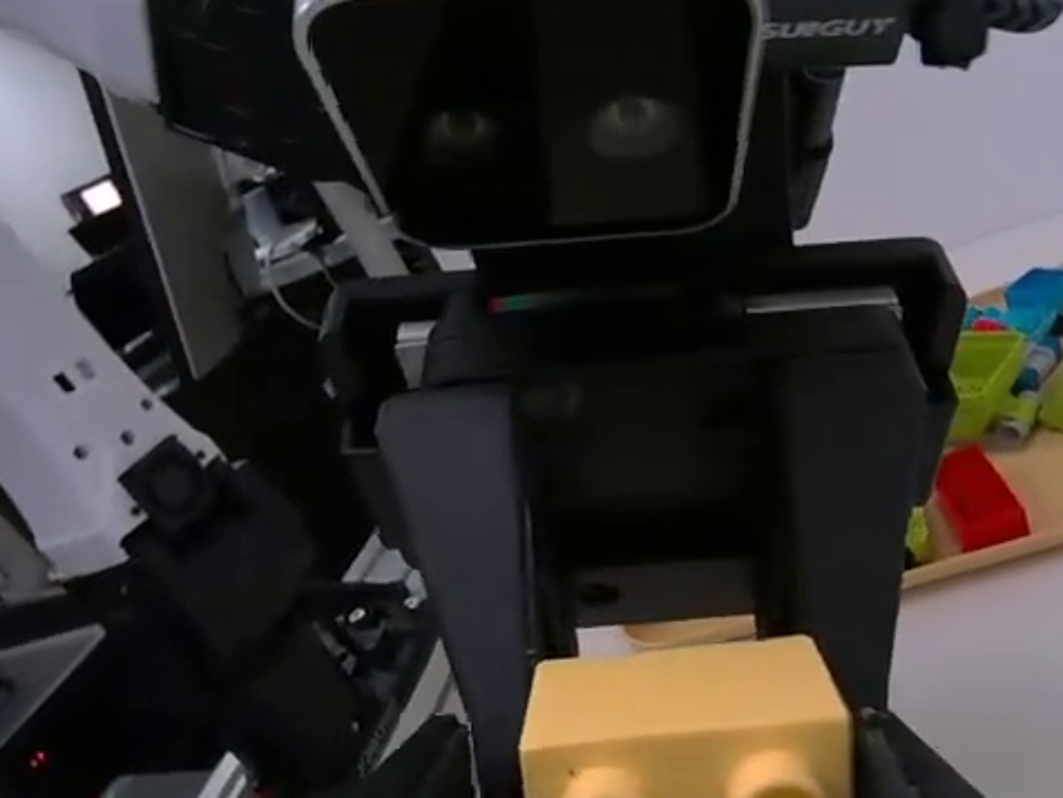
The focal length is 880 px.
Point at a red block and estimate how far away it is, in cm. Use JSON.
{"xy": [985, 515], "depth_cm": 41.6}
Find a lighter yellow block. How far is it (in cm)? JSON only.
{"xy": [686, 772], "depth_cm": 8.2}
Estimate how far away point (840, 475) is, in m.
0.114
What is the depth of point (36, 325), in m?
0.325
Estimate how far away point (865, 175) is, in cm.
70.2
